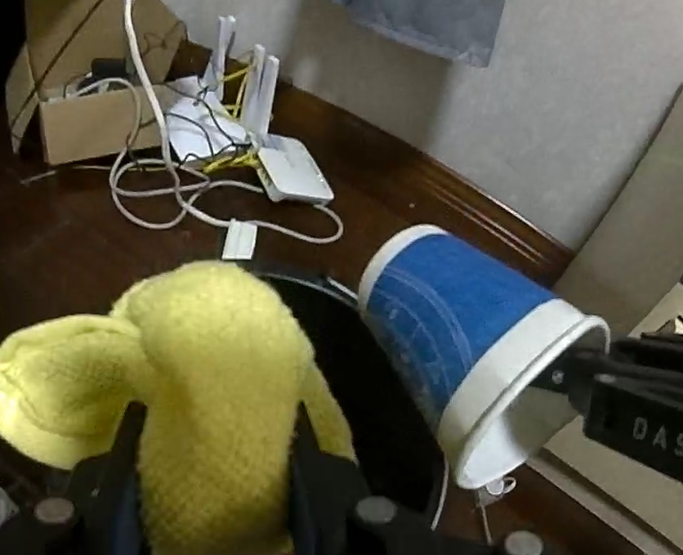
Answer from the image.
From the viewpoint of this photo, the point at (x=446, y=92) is 75.9 cm away.
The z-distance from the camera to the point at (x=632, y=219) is 68.5 cm.
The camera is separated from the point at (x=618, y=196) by 71.3 cm.
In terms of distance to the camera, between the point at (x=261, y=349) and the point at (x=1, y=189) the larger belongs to the point at (x=1, y=189).
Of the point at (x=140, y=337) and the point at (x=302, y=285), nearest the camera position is the point at (x=140, y=337).
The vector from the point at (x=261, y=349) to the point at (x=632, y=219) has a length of 75.8 cm.
